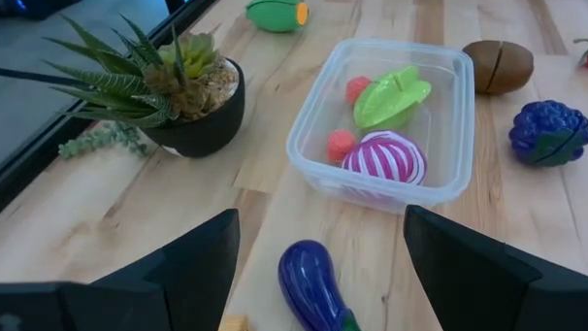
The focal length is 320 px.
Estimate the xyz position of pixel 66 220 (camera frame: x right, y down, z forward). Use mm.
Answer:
(-191, 46, 259)

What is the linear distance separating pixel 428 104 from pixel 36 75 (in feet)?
8.295

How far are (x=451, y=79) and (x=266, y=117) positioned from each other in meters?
0.178

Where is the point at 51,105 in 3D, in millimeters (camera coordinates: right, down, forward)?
(-1393, -347, 1779)

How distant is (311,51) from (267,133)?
0.499 feet

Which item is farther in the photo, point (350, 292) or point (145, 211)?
point (145, 211)

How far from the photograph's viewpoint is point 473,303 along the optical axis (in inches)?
2.82

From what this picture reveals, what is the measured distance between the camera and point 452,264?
0.079m

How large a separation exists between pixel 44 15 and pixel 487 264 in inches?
139.10

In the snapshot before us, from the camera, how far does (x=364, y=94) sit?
0.286 m

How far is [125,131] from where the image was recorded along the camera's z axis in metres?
0.283

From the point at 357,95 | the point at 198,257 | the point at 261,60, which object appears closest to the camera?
the point at 198,257

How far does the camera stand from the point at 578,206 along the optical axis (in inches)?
9.22

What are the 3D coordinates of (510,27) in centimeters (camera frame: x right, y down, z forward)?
(27.9, -17.7, 40.3)

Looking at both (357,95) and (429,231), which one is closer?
(429,231)

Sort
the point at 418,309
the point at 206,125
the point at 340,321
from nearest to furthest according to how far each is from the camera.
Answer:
1. the point at 340,321
2. the point at 418,309
3. the point at 206,125

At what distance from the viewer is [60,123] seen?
31.2 centimetres

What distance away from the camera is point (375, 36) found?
1.359ft

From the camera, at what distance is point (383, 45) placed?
0.301 m

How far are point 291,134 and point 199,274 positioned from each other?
0.166 metres

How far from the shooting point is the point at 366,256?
0.727 ft

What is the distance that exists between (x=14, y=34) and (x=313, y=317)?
130.83 inches

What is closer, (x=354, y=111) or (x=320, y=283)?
(x=320, y=283)
